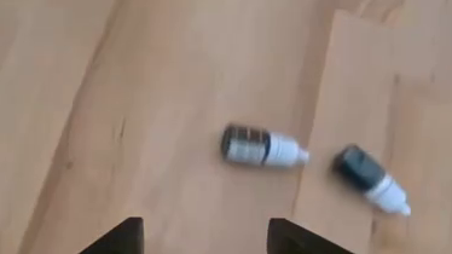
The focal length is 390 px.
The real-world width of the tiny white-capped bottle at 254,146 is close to 0.019 meters.
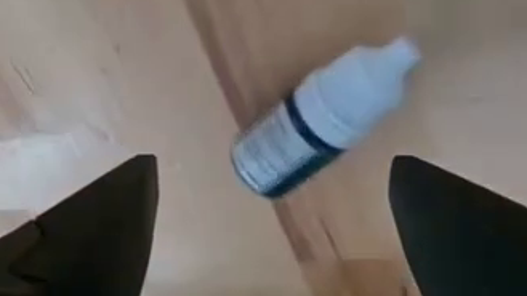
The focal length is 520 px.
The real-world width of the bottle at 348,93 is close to 0.020 meters.
